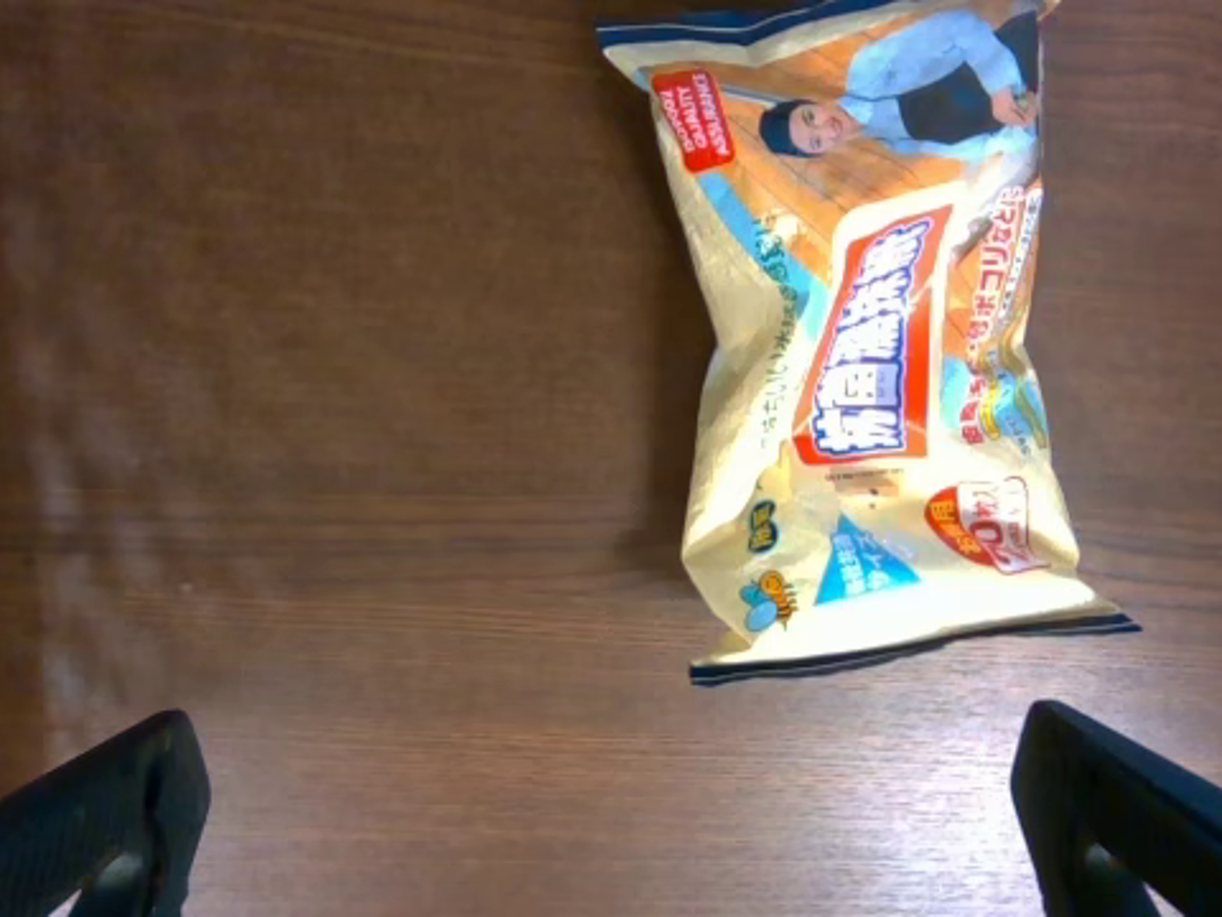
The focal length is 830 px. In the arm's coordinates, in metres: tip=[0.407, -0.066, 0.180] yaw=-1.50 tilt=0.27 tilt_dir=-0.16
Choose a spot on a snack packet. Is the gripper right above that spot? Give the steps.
Snack packet: at (882, 543)
Going straight down, the gripper lands at: (582, 453)
Offset right in the image ≈ 0.093 m
Offset up in the image ≈ -0.023 m
Image right, in the arm's axes = (cos(yaw), sin(yaw)) = (cos(-1.50), sin(-1.50)) = (0.071, -0.997)
Image up, in the arm's axes = (-sin(yaw), cos(yaw)) = (0.997, 0.071)
Move = offset right × image right + offset up × image up = 0.093 × (0.071, -0.997) + (-0.023) × (0.997, 0.071) = (-0.016, -0.094) m
Goal = tip + move = (0.407, -0.066) + (-0.016, -0.094) = (0.391, -0.160) m
Distance to move = √((-0.016)² + (-0.094)²) = 0.095 m
Lined up (within 0.02 m)? 0.095 ≥ 0.02, so no
